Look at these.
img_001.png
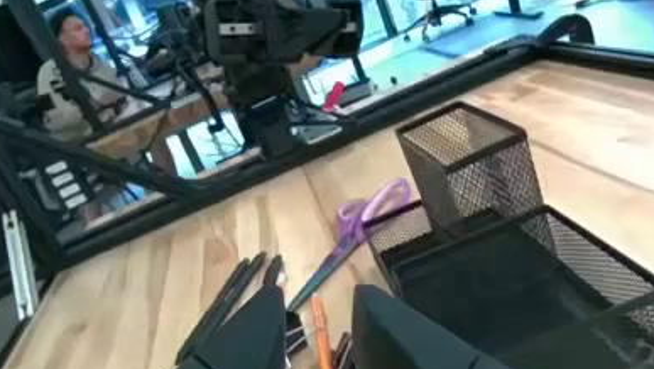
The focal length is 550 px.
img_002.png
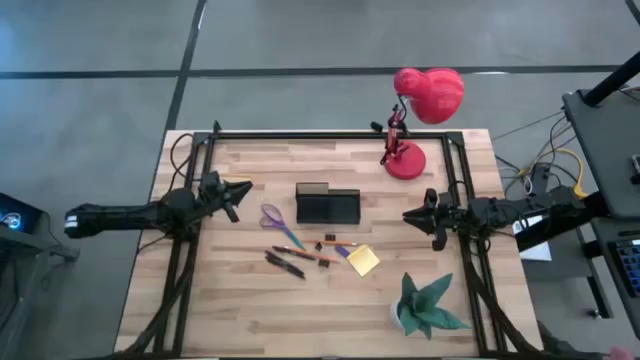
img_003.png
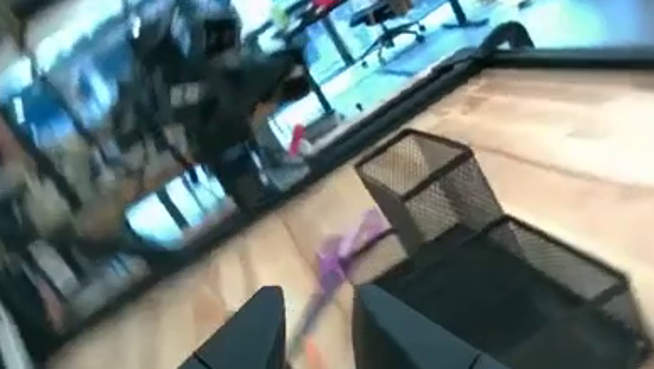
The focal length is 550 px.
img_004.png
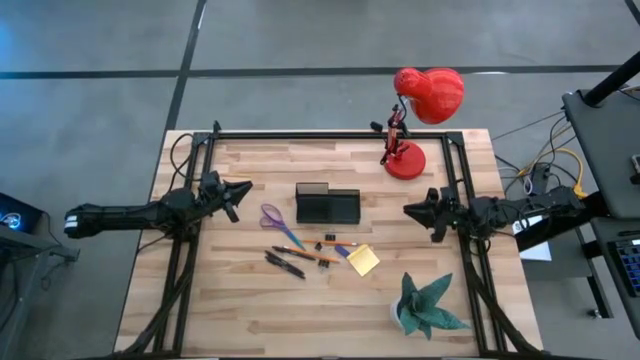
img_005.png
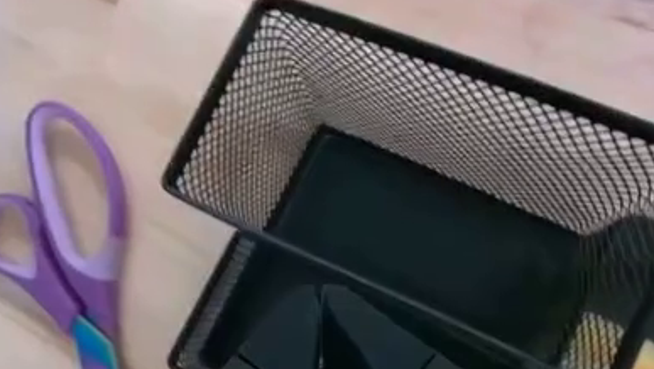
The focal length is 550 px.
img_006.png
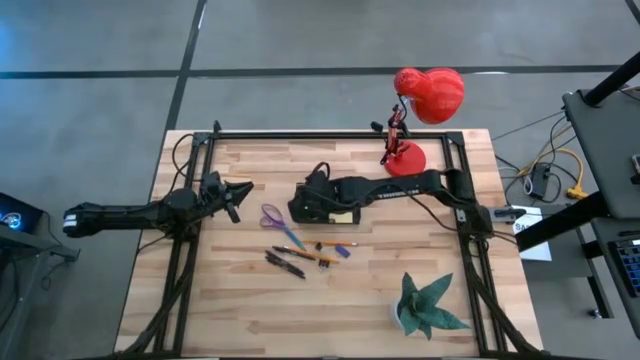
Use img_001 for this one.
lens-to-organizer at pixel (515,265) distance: 352mm
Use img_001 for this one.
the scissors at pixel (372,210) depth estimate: 538mm
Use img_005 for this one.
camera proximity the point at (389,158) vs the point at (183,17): The point at (389,158)
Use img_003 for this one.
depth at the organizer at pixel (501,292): 364mm
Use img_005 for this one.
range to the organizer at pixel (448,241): 209mm
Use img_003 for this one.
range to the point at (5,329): 650mm
